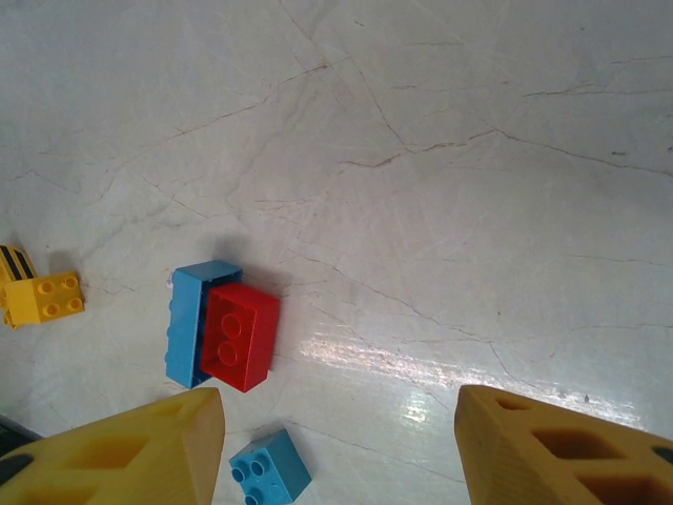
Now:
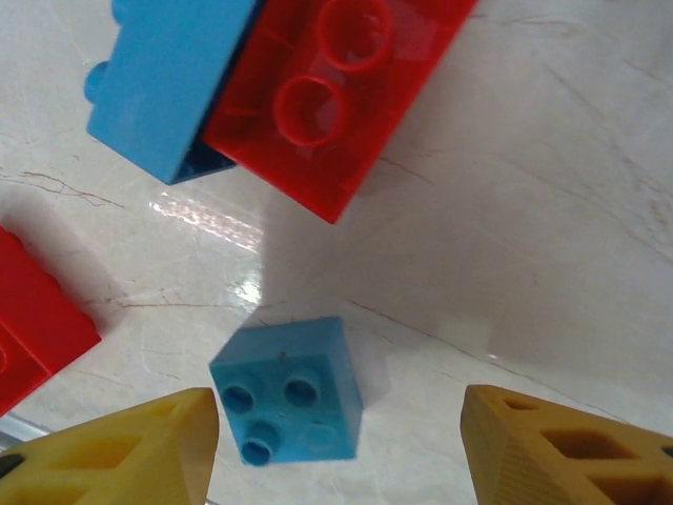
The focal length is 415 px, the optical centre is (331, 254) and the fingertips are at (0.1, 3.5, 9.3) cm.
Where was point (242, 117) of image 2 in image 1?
[209, 358]
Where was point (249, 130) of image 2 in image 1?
[214, 361]
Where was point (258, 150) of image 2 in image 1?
[218, 370]
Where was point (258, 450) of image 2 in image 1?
[252, 501]
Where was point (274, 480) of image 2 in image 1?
out of view
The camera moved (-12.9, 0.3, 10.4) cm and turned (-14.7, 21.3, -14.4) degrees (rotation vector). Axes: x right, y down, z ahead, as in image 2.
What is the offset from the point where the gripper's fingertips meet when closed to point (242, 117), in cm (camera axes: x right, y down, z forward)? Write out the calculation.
Same point in image 1: (209, 358)
Lens distortion: small
Corrected for the turn = (209, 358) rotated by (14.7, -21.3, 14.4) degrees = (3, 198)
Shift in x = 3 - 242 = -239 px
Pixels from centre = 3 - 331 = -328 px
Depth = (focal length * move right - pixels from centre * move ahead) / shift = (415 * (-12.9) - (-328) * 10.4) / (-239) = (-5353.5 - (-3411.2)) / (-239) = -1942.3 / (-239) = 8.1 cm
Right of the camera = (x - centre x) * depth / focal length = (242 - 331) * 8.1 / 415 = -1.7 cm
Down from the camera = (y - centre y) * depth / focal length = (117 - 254) * 8.1 / 415 = -2.7 cm
From the fingertips = (right, down, depth) - fingertips = (-1.7, -2.7, 8.1) - (0.1, 3.5, 9.3) = (-1.8, -6.2, -1.2) cm
If I closed now, would that point be between the fingertips? no
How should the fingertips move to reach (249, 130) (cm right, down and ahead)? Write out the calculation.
Same point in image 1: (214, 361)
Lens distortion: small
Corrected for the turn = (214, 361) rotated by (14.7, -21.3, 14.4) degrees = (10, 203)
Shift in x = 10 - 249 = -239 px
Pixels from centre = 10 - 331 = -321 px
Depth = (focal length * move right - pixels from centre * move ahead) / shift = (415 * (-12.9) - (-321) * 10.4) / (-239) = (-5353.5 - (-3338.4)) / (-239) = -2015.1 / (-239) = 8.4 cm
Right of the camera = (x - centre x) * depth / focal length = (249 - 331) * 8.4 / 415 = -1.7 cm
Down from the camera = (y - centre y) * depth / focal length = (130 - 254) * 8.4 / 415 = -2.5 cm
From the fingertips = (right, down, depth) - fingertips = (-1.7, -2.5, 8.4) - (0.1, 3.5, 9.3) = (-1.8, -6.0, -0.9) cm
If I closed now, would that point be between the fingertips? no
